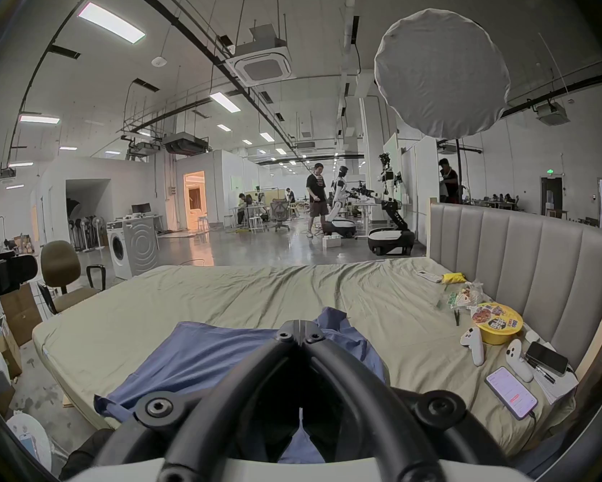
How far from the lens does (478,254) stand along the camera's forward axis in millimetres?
655

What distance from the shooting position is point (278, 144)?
7.403 meters

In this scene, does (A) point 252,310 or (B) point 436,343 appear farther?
(A) point 252,310

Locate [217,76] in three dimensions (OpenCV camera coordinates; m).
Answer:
(-2.547, -4.991, 4.540)

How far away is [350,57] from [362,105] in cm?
194.7

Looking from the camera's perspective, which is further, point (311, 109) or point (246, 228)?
point (311, 109)

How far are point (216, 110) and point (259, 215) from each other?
4.702 m

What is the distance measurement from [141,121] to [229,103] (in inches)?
184.10

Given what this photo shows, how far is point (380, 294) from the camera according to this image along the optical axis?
794 mm

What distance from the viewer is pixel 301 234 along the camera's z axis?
5149mm

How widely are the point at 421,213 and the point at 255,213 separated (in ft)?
16.408

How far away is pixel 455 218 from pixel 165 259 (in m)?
4.353

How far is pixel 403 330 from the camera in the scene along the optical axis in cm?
54.5

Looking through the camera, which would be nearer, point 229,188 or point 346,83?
point 346,83

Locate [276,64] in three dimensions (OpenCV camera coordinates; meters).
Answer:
(-0.406, -2.956, 2.563)

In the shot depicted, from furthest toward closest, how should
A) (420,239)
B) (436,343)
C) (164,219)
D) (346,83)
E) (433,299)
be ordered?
(164,219), (346,83), (420,239), (433,299), (436,343)

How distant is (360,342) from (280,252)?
323.6cm

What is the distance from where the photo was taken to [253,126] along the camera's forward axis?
7.186 m

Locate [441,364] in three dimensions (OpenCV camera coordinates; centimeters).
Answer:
(35.1, 31.3, 37.4)

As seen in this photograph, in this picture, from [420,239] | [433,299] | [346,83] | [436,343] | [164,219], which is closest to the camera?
[436,343]

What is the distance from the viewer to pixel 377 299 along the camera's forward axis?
0.759m

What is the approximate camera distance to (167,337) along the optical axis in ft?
1.755

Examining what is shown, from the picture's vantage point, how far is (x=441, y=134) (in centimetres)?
98.9
